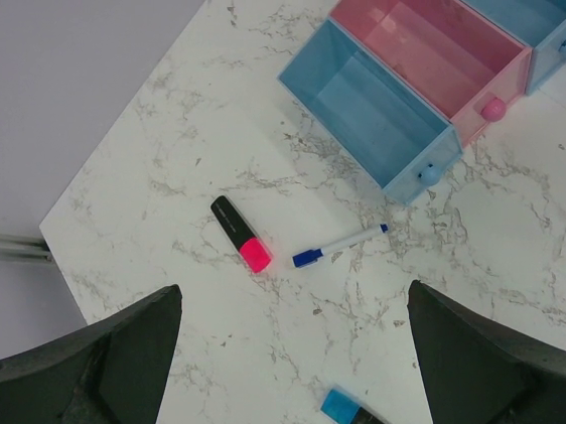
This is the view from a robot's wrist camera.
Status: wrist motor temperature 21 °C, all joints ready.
Input: To grab the pink highlighter located at (x=242, y=234), do I steer left or right?
Output: left
Input: What's the remaining forward stroke to the pink highlighter located at (x=242, y=234) (mm)? Leave out the unit.
Output: 214
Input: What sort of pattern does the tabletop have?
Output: white marble with grey veins
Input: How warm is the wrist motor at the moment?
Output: 21 °C
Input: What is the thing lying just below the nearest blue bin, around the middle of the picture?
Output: a white marker with a blue cap
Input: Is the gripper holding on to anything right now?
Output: No, the gripper isn't holding or touching anything.
